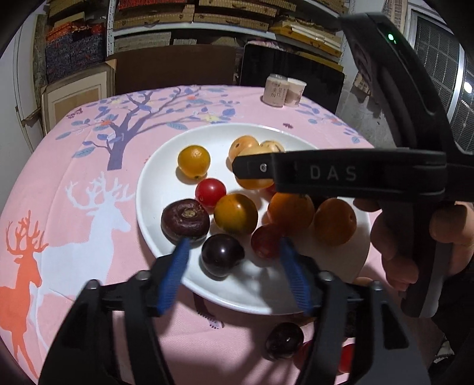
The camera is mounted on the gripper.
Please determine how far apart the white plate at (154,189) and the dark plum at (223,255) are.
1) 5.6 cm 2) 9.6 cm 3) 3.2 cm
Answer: 2) 9.6 cm
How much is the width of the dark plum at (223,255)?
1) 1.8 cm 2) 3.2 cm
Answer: 2) 3.2 cm
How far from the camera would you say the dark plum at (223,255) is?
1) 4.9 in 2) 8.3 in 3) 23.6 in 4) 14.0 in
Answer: 1) 4.9 in
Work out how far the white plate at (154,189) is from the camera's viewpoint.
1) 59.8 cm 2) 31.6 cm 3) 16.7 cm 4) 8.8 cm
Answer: 3) 16.7 cm
